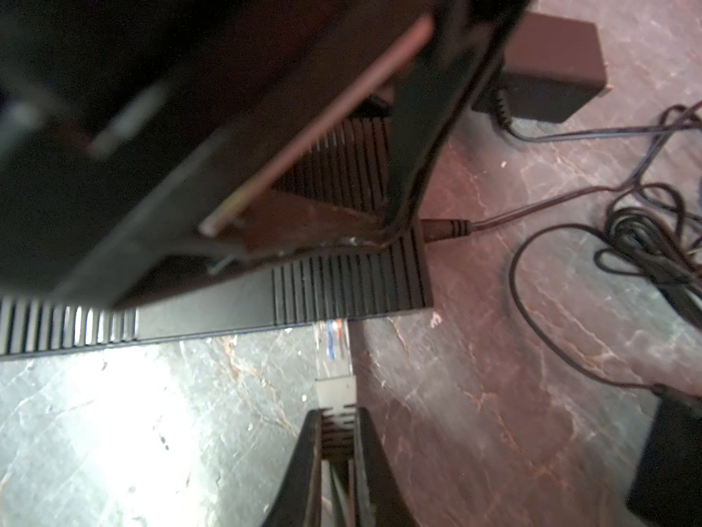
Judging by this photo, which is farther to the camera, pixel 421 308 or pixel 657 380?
pixel 657 380

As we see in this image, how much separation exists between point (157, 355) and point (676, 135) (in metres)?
0.272

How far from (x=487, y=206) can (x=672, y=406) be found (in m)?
0.104

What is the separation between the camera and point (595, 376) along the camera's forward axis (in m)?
0.131

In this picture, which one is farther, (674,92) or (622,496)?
(674,92)

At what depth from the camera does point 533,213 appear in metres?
0.144

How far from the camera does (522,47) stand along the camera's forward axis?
131mm

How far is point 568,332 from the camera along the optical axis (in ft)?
0.441

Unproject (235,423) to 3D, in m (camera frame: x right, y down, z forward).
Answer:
(-0.041, 0.053, 0.104)

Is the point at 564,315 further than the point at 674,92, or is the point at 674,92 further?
the point at 674,92

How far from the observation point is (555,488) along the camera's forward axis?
120 mm

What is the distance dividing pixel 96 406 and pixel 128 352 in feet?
0.060

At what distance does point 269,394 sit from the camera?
0.354ft

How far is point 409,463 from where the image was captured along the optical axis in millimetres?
112

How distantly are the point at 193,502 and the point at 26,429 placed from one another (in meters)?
0.060

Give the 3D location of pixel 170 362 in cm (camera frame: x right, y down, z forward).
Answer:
(-6.5, 3.3, 10.4)

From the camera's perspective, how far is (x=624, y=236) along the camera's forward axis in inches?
5.36

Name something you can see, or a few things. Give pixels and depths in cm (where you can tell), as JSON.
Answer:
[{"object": "plug", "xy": [334, 365], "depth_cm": 9.4}, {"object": "switch", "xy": [209, 315]}]
